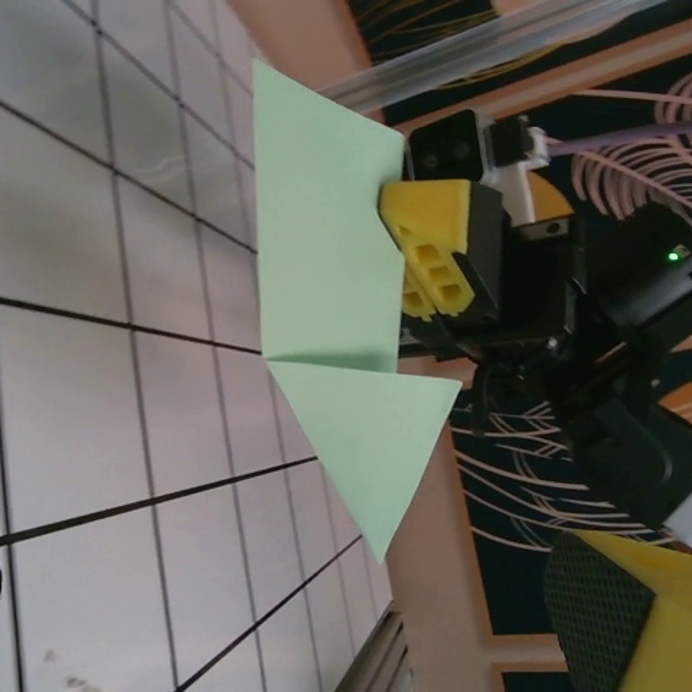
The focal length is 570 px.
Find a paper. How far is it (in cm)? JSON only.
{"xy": [329, 260], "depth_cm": 20.6}
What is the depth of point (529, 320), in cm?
25.6
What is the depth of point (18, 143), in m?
0.28
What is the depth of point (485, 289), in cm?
24.1
